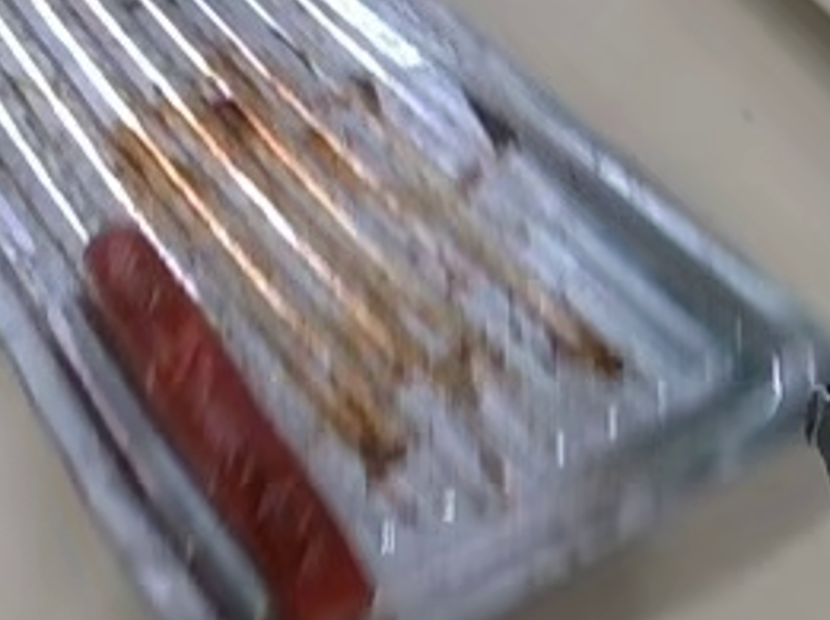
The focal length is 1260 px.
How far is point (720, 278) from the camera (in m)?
0.254
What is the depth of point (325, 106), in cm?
28.4
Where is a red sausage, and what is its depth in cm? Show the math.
Pixel: (170, 348)
Endpoints: (184, 460), (264, 415)
Apparent span = √((264 - 184)² + (460 - 415)²) = 92 px
Physical span ≈ 1.5 cm
Depth = focal length × physical span / apparent span = 1260 × 1.5 / 92 = 20.5 cm
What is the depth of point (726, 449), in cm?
22.2
